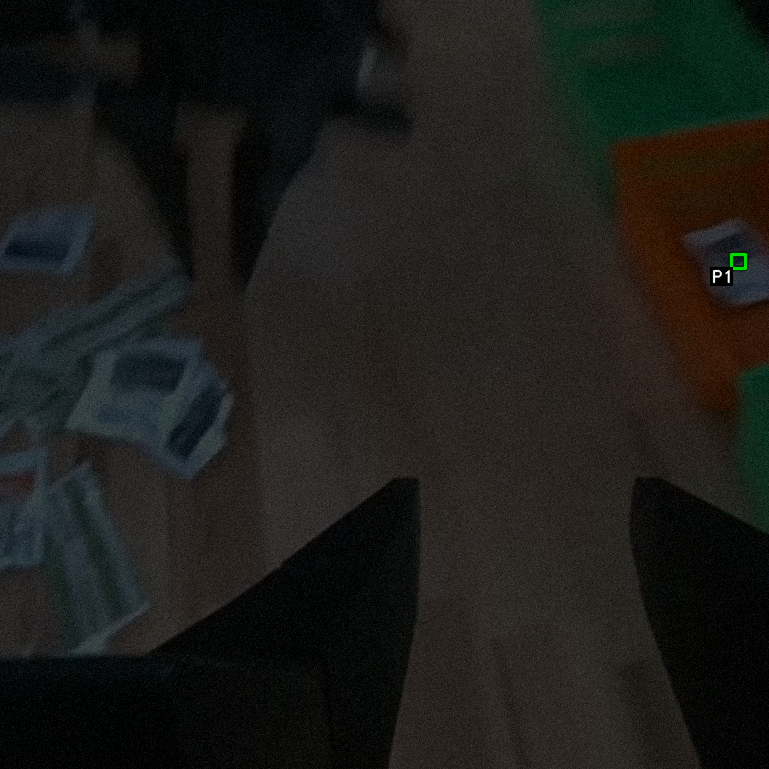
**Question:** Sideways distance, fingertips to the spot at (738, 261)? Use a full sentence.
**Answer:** With respect to the gripper tips, the lateral displacement of the spot at (738, 261) is 13.7 centimeters right.

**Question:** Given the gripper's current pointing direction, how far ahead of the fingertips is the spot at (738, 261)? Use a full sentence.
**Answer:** The fingertips would come level with the spot at (738, 261) after a forward move of 28.7 centimeters.

